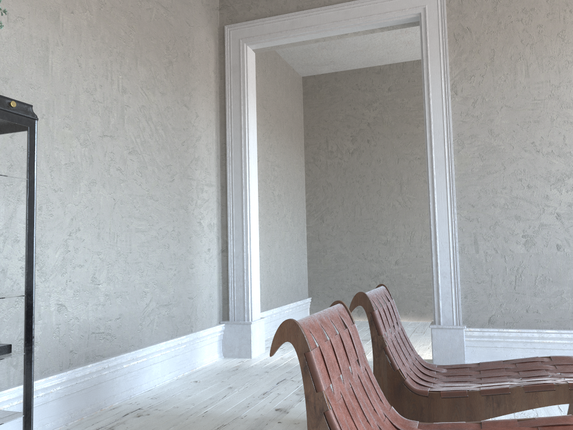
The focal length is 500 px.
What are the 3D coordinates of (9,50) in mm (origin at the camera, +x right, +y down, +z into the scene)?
(-1483, -820, 2466)

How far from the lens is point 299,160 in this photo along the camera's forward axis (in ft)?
21.5

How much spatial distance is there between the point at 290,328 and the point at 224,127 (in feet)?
11.4

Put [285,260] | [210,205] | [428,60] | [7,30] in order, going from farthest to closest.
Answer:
[285,260] → [210,205] → [428,60] → [7,30]

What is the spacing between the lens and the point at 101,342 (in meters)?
2.96

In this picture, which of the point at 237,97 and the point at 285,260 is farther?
the point at 285,260

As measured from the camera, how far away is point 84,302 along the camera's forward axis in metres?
2.85

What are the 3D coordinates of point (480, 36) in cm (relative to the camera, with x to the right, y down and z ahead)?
(134, -138, 383)

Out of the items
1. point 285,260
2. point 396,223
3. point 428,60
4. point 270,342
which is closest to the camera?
point 428,60

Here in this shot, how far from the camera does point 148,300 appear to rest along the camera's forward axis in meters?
3.41

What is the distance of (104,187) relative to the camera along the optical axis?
10.0ft

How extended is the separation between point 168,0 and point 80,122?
58.0 inches

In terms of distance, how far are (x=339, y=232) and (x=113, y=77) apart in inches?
153

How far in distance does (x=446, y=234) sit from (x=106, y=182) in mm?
2444

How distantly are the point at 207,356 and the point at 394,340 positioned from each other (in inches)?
90.8

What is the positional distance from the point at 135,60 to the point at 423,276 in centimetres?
420

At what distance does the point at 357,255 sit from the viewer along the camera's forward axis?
6424 millimetres

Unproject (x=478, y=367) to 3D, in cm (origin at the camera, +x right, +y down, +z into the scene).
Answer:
(80, 72, 233)

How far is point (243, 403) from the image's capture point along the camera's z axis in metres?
2.95

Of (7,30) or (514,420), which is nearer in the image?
(514,420)

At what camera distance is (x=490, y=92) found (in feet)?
12.4

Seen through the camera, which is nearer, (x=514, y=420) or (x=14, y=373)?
(x=514, y=420)

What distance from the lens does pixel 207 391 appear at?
10.6 feet
